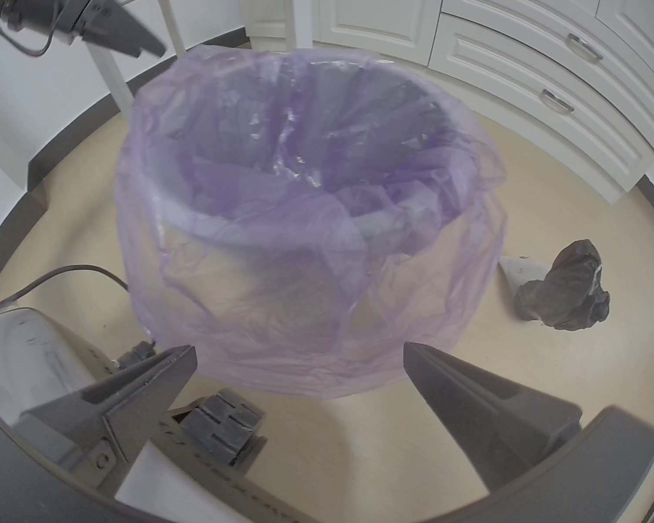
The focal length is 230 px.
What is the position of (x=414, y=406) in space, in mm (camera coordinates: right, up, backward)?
(116, -187, -264)

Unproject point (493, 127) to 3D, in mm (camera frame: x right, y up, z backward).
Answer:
(526, 388, -547)

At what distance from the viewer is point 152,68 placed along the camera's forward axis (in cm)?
57.3

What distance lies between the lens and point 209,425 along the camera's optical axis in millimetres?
146

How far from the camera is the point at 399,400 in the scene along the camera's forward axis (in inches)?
10.50

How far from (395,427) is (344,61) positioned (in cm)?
41.0

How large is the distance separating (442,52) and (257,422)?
90.3 centimetres

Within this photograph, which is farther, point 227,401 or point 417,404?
point 417,404

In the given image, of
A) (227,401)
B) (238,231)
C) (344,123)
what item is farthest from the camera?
(344,123)

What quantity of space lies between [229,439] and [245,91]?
0.309 m

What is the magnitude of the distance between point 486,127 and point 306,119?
661 millimetres

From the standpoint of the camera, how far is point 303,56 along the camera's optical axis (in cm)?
16.9

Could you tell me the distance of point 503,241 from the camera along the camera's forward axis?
368mm

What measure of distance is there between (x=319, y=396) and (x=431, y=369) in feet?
0.746

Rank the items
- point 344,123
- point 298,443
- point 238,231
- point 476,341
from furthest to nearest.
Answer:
1. point 476,341
2. point 298,443
3. point 344,123
4. point 238,231

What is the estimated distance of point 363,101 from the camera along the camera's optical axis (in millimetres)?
182

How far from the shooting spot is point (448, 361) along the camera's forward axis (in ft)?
0.255

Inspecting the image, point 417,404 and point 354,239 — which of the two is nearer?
point 354,239

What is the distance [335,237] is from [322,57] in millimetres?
205

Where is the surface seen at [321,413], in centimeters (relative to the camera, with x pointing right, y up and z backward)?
(-0.2, -18.8, -25.7)

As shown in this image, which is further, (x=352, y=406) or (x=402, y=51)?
(x=402, y=51)

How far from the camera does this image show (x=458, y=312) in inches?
12.36

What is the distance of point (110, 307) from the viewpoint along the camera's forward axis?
0.280 metres
